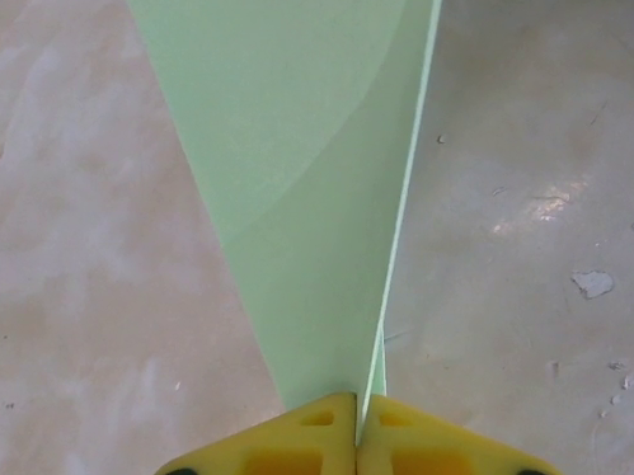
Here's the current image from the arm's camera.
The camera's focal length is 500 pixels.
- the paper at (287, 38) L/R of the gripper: left
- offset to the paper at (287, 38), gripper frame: left: 0.7 inches, up: 2.4 inches, forward: 2.4 inches
